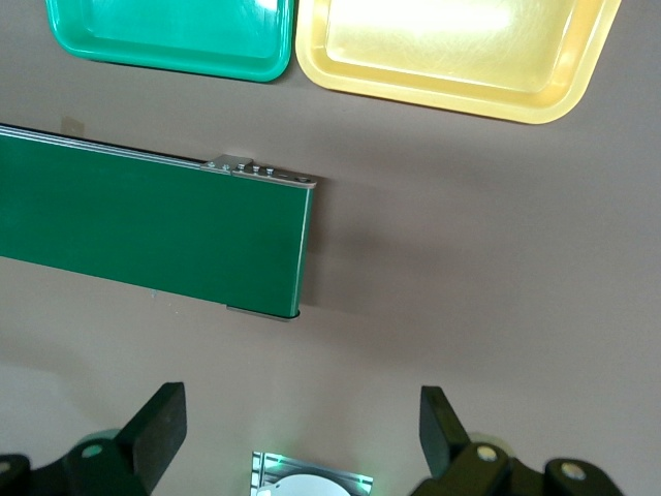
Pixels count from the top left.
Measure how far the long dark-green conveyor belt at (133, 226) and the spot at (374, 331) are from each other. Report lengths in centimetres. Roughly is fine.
The distance is about 31 cm.
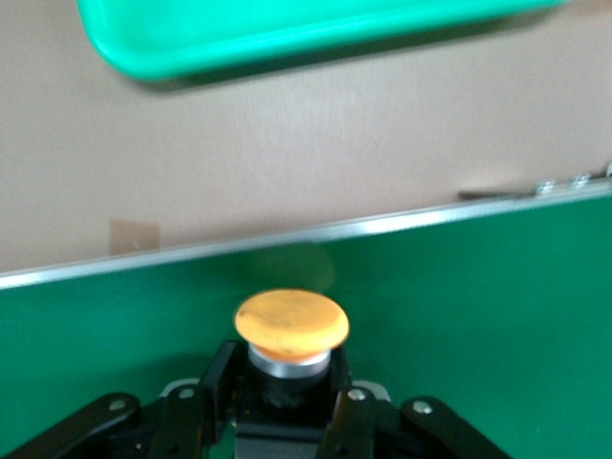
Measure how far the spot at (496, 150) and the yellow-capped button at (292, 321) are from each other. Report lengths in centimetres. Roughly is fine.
The distance is about 16 cm.
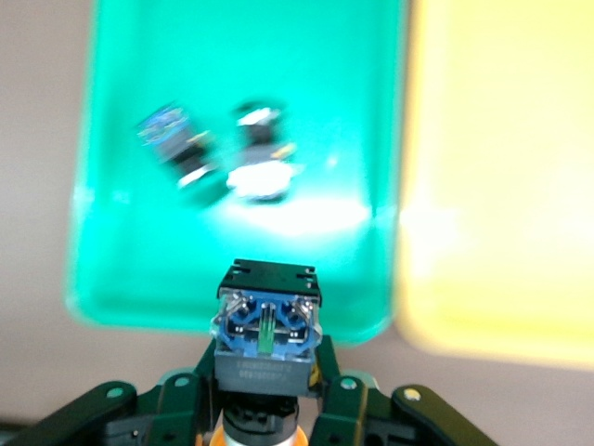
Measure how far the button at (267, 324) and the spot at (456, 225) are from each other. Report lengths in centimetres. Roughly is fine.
The distance is about 22 cm.
